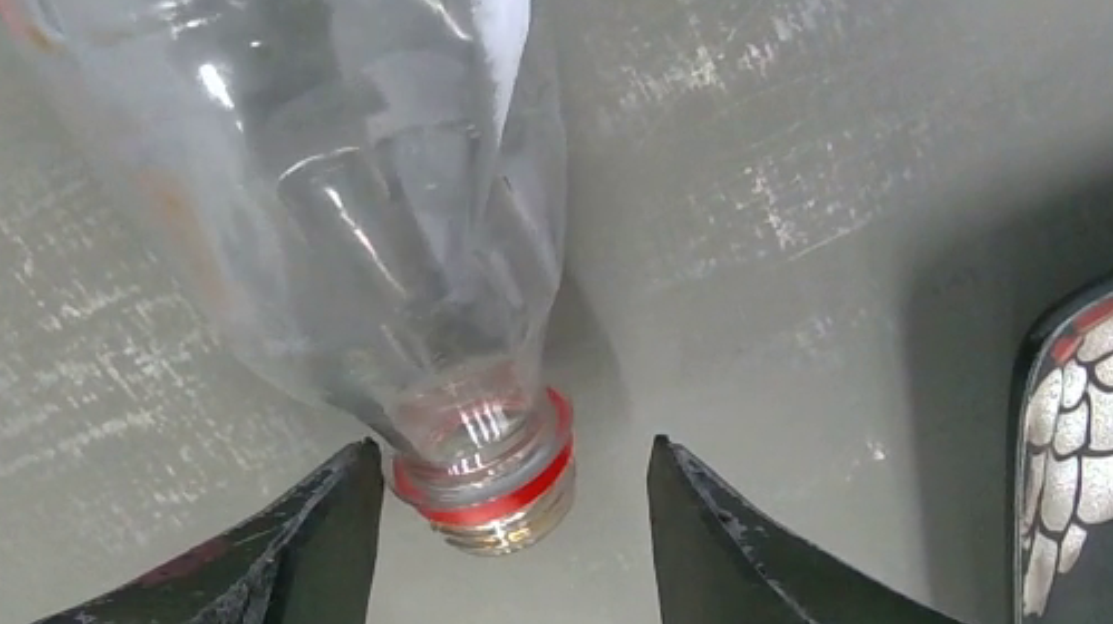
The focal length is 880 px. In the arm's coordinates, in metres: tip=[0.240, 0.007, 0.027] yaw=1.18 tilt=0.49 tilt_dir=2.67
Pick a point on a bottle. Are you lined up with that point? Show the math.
Bottle: pixel (273, 5)
Spot straight below the gripper: (514, 443)
Error right in the image: about -0.037 m
Error up in the image: about 0.072 m
Image right, in the arm's axes = (cos(yaw), sin(yaw)) = (cos(1.18), sin(1.18)) = (0.381, 0.925)
Image up, in the arm's axes = (-sin(yaw), cos(yaw)) = (-0.925, 0.381)
Move = error right * image right + error up * image up = -0.037 * (0.381, 0.925) + 0.072 * (-0.925, 0.381) = (-0.081, -0.007) m
New position = tip + move = (0.240, 0.007) + (-0.081, -0.007) = (0.159, 0.000) m
Distance to move = sqrt((-0.081)^2 + (-0.007)^2) = 0.081 m
Lined up (within 0.02 m)? 0.081 >= 0.02, so no
